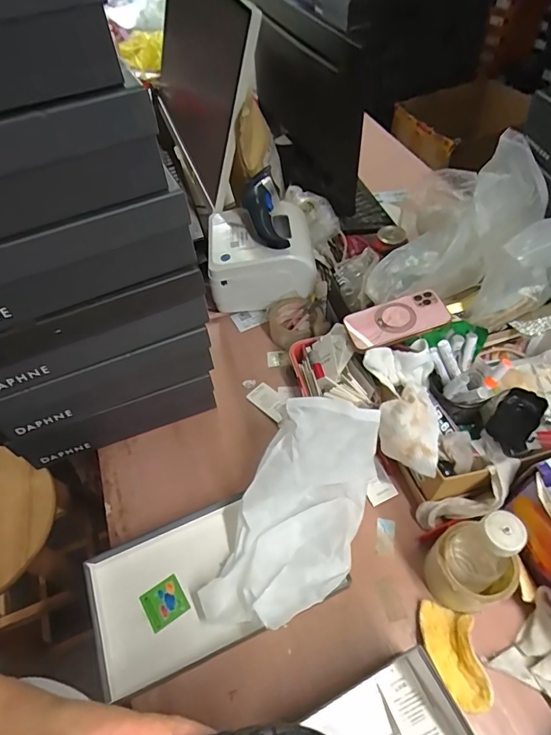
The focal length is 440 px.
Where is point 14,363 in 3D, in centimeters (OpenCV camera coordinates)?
(-29.9, -0.5, 50.2)

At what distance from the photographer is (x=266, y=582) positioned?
1.730 feet

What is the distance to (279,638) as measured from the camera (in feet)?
1.75

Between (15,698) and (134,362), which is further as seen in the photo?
(134,362)

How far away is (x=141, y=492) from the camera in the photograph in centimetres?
65.2

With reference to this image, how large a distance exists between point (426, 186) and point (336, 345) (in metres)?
0.43

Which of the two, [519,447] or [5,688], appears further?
[519,447]

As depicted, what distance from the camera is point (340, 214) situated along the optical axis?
3.087 feet

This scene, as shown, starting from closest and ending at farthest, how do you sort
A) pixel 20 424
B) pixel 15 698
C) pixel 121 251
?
1. pixel 15 698
2. pixel 121 251
3. pixel 20 424

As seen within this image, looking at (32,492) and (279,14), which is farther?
(279,14)

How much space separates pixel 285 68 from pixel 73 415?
0.92 m

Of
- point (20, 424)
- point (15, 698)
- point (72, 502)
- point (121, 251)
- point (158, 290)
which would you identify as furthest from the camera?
point (72, 502)

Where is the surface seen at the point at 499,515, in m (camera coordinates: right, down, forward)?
(0.217, 0.144, 0.424)

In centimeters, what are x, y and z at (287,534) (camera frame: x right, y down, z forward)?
(1.6, 21.6, 56.5)

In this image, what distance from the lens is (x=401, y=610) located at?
0.54 m

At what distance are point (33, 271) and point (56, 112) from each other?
0.491 ft

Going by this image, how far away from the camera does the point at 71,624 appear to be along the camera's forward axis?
880mm

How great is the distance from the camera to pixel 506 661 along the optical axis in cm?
49.4

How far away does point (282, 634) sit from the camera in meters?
0.54

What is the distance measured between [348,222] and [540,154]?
36.5cm

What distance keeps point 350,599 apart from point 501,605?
185 mm

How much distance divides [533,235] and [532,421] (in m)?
0.26

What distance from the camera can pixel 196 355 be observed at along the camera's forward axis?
0.63 meters
